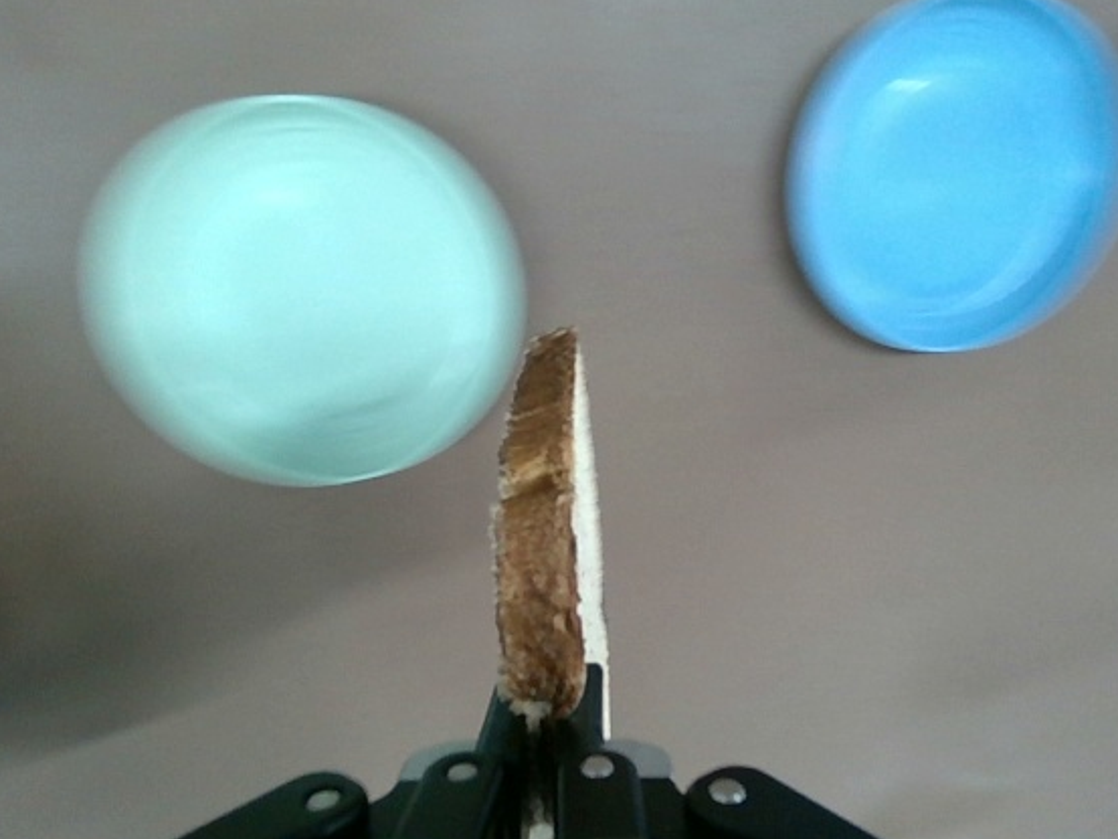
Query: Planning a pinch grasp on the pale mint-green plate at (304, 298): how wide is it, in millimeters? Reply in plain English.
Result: The real width of the pale mint-green plate at (304, 298) is roughly 229 mm.
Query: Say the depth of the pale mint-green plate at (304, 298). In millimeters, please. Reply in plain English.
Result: The pale mint-green plate at (304, 298) sits 417 mm from the camera.
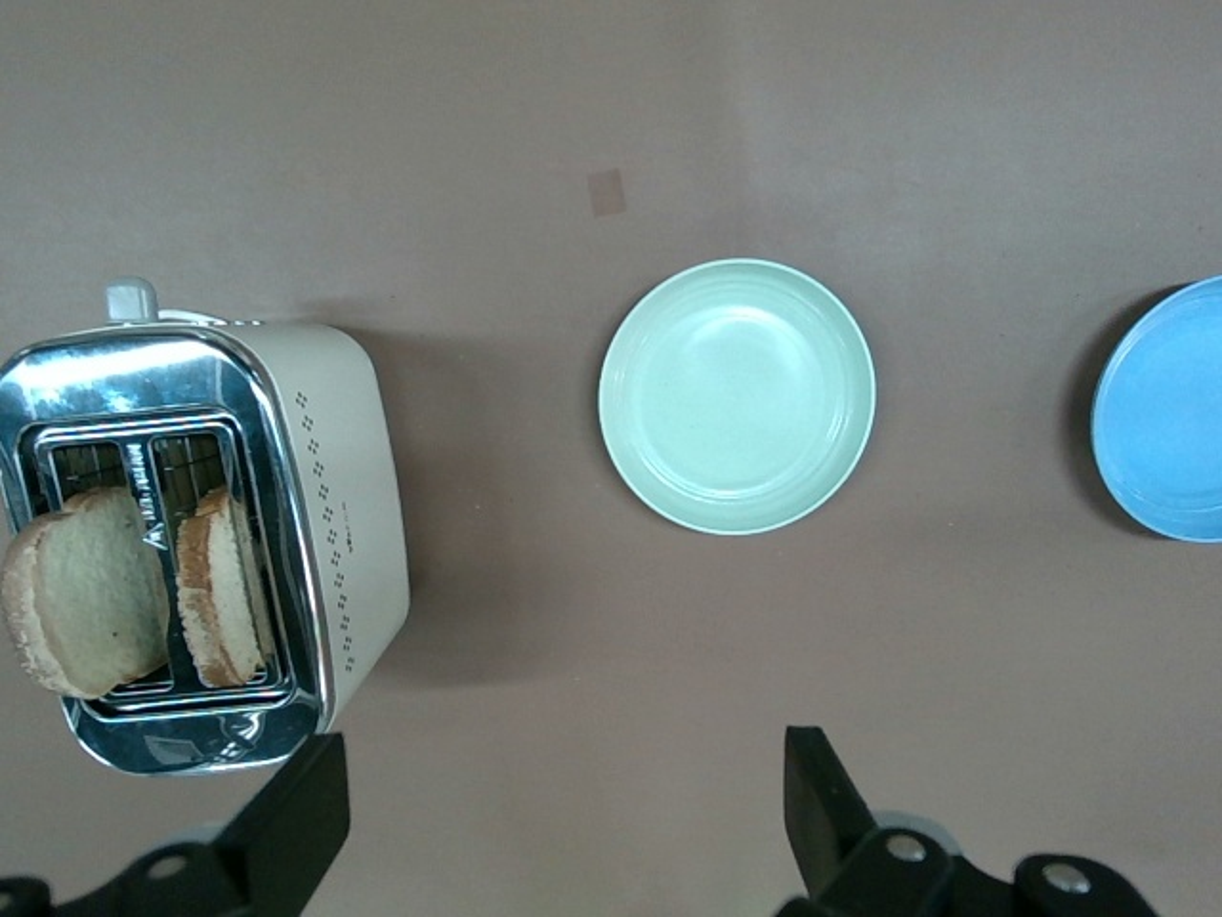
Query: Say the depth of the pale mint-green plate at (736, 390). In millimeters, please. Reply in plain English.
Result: The pale mint-green plate at (736, 390) sits 546 mm from the camera.
